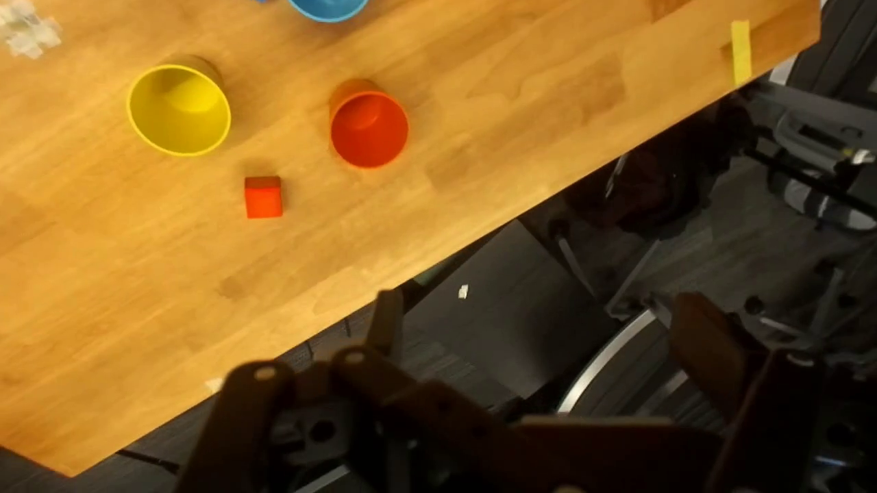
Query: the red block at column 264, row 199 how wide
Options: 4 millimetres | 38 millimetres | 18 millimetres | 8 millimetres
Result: 38 millimetres
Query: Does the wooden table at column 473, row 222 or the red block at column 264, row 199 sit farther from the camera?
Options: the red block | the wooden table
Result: the wooden table
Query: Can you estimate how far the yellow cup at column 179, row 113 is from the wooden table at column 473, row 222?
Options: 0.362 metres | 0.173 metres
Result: 0.362 metres
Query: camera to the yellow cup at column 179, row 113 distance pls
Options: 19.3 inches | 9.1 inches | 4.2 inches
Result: 19.3 inches
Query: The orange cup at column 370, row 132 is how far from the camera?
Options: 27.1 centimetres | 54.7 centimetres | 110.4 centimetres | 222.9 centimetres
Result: 54.7 centimetres
